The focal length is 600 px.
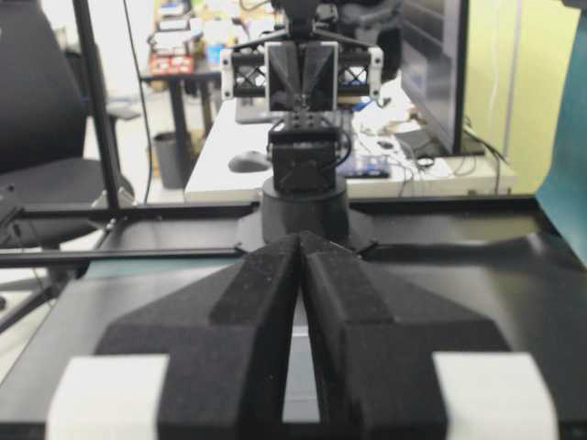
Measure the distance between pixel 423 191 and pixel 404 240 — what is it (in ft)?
1.17

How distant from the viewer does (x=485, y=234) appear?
2.703 feet

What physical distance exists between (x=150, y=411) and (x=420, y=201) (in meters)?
0.86

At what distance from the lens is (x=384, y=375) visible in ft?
0.25

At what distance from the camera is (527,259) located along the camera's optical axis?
751 millimetres

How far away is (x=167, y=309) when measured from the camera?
0.09 m

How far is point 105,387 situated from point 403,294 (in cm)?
5.0

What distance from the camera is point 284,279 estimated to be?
0.11m

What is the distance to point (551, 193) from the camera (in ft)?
2.81

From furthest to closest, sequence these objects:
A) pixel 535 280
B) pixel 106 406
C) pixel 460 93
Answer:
pixel 460 93 → pixel 535 280 → pixel 106 406

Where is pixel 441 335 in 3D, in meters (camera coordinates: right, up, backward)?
(0.021, -0.015, -0.081)

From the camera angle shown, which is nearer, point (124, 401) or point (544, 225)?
point (124, 401)

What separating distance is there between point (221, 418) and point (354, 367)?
2.0 cm

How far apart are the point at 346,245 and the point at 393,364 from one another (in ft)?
2.30

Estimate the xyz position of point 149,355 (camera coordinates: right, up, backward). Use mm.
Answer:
(-18, -17, -78)

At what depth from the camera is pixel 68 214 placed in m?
0.96

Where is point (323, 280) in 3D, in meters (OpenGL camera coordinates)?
(0.006, -0.010, -0.111)

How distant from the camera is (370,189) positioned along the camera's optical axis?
1139 mm

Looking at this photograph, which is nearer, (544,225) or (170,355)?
(170,355)

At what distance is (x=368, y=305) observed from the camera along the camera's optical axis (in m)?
0.09

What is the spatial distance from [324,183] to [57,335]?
1.153ft

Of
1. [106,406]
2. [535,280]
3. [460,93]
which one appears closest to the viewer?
[106,406]

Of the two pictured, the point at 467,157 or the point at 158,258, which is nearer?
the point at 158,258
